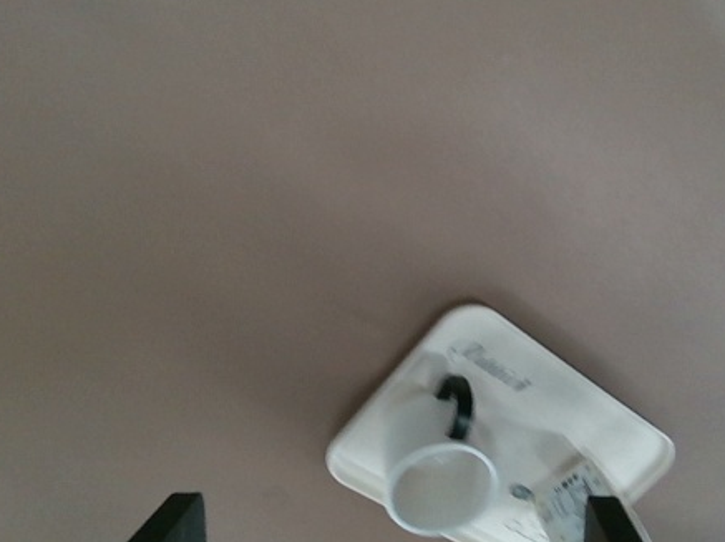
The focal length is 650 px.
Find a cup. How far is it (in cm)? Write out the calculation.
Pixel: (442, 479)
Edge pixels: (409, 391), (455, 530)
Apparent size = √((455 − 409)² + (530 − 391)²) = 146 px
True size ≈ 12.5 cm
Depth = focal length × true size / apparent size = 650 × 12.5 / 146 = 55.7 cm
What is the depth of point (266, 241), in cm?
51.0
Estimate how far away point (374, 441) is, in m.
0.597
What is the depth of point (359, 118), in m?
0.483
